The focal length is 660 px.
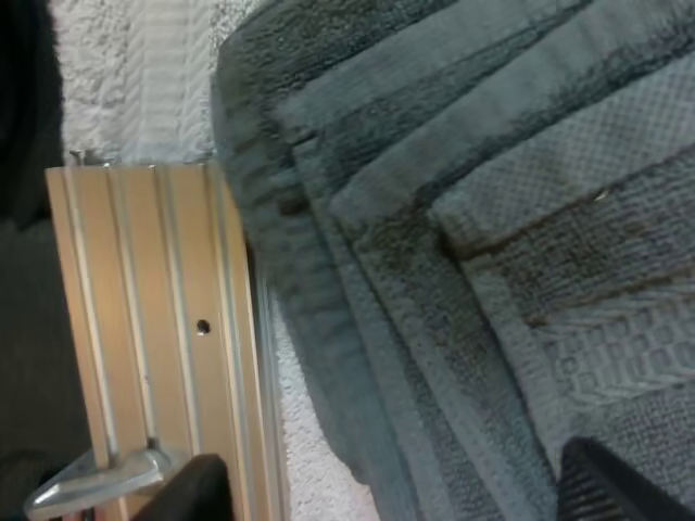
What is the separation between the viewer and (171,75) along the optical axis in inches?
8.56

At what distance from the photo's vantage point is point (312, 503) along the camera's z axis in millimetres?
254

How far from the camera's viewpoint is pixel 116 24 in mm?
217

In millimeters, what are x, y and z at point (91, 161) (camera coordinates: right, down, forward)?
(-95, -39, 233)

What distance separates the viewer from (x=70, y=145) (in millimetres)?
233

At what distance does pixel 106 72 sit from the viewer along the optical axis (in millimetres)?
223

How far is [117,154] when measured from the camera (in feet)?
0.755

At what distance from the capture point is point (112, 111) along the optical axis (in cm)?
22.6

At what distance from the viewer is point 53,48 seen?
0.736 ft

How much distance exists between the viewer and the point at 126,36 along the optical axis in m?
0.217

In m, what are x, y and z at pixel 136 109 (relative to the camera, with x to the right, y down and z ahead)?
(-0.076, -0.055, 0.224)
